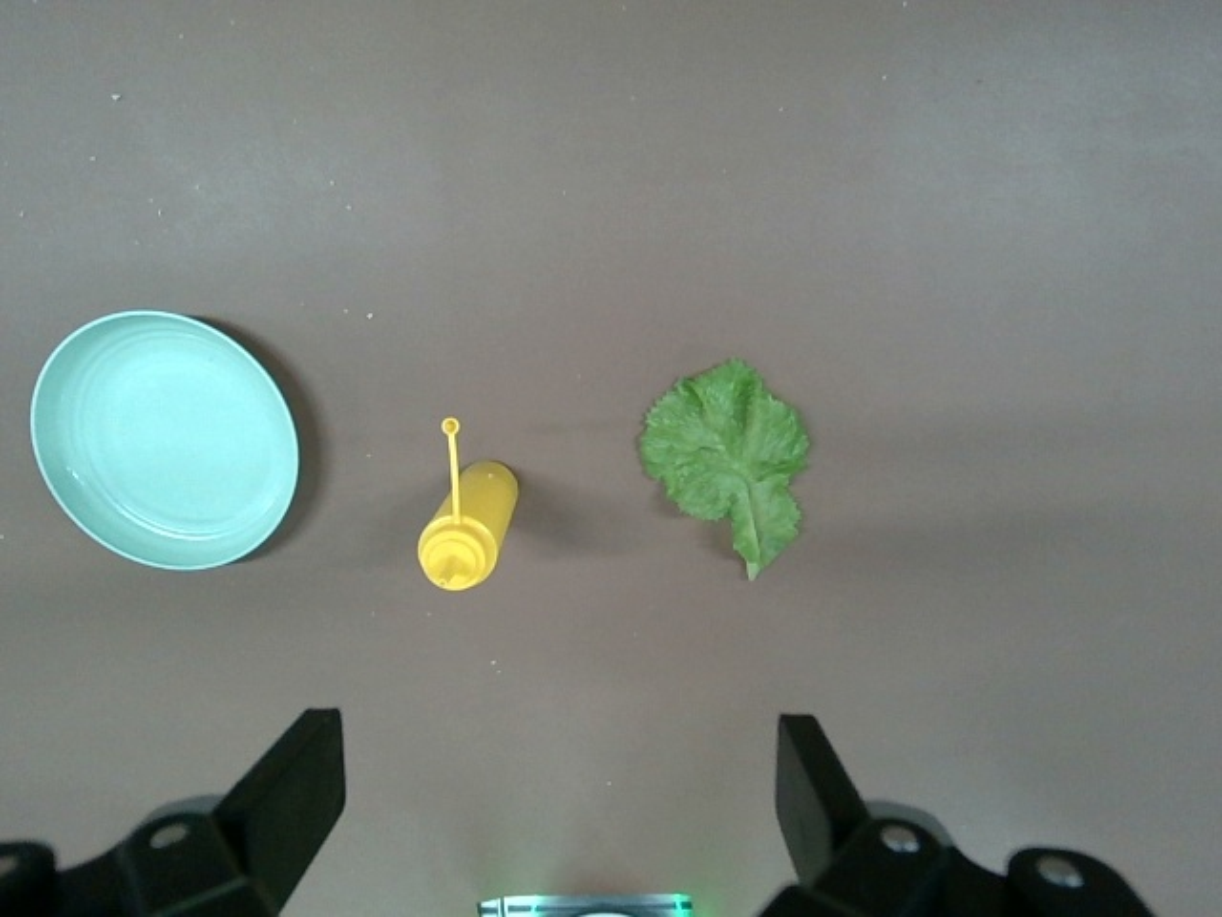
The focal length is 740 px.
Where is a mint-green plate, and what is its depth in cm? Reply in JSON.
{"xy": [163, 440], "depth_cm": 56.7}
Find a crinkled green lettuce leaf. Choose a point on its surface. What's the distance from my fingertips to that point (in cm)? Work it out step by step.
Where the fingertips would meet: pixel (567, 731), depth ≈ 16.4 cm
Crinkled green lettuce leaf: pixel (726, 457), depth ≈ 55.9 cm
Forward = object depth − fingertip depth = 55.9 − 16.4 = 39.5 cm
Right of the fingertips ≈ 9.4 cm
Down from the fingertips ≈ -6.3 cm
Distance = √(forward² + right² + down²) = √(39.5² + 9.4² + (-6.3)²) = 41.1 cm
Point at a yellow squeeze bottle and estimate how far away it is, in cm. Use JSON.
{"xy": [468, 526], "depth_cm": 44.2}
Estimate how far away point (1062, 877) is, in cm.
9.3
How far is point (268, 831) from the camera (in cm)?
11.7
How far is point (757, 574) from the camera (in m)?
0.591
